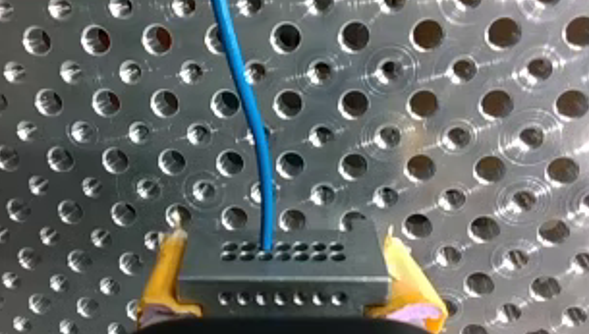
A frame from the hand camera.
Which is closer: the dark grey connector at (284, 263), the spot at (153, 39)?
The dark grey connector at (284, 263).

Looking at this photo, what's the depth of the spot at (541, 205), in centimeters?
17.9 centimeters.

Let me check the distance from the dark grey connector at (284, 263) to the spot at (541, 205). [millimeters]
96 millimeters.

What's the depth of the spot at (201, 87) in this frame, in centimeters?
18.1 centimeters.

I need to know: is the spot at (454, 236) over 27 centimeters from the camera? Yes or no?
No.

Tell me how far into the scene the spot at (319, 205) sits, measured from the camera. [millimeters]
190 millimeters.

